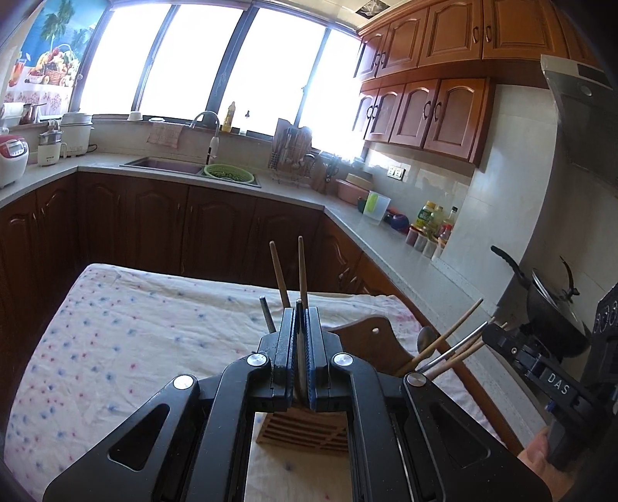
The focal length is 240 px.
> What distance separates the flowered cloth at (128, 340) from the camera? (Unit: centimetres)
27.1 centimetres
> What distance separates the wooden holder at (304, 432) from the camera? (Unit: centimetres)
18.5 centimetres
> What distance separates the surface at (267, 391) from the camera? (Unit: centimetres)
6.7 centimetres
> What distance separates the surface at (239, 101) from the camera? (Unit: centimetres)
148.8 centimetres
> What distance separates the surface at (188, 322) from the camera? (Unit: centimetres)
35.2 centimetres
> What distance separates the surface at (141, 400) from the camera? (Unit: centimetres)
20.3 centimetres
